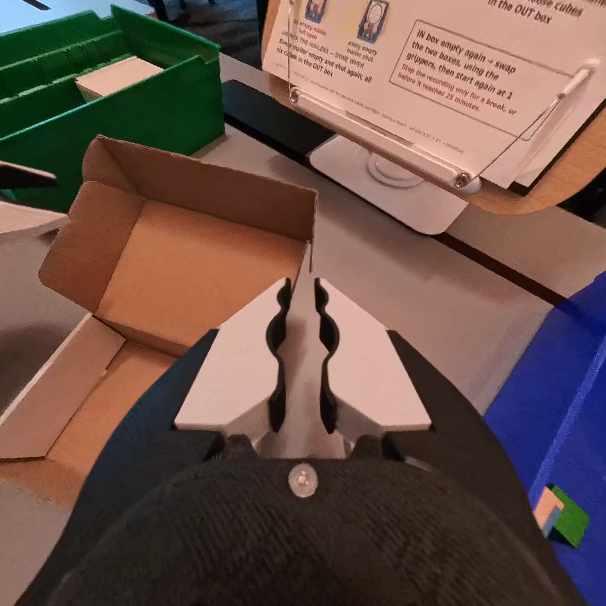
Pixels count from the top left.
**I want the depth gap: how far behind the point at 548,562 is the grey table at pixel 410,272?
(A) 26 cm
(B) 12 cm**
(A)

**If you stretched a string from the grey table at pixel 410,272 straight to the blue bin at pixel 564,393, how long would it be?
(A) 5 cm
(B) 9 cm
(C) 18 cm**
(C)

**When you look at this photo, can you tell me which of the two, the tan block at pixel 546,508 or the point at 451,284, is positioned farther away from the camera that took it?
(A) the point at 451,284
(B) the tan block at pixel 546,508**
(A)

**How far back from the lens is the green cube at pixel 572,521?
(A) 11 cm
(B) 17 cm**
(B)

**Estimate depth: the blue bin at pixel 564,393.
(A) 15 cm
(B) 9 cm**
(A)

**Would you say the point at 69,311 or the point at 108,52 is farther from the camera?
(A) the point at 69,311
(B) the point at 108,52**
(B)

